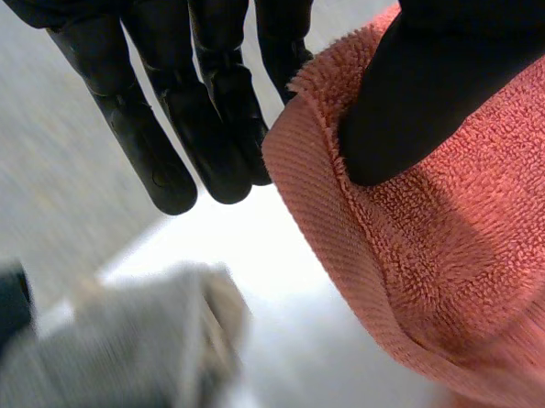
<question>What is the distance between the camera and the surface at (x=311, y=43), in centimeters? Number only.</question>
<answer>69.6</answer>
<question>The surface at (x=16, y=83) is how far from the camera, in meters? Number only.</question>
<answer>0.511</answer>
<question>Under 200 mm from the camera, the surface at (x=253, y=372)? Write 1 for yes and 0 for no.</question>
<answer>0</answer>
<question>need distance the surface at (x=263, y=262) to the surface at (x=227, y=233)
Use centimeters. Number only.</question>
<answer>11.3</answer>
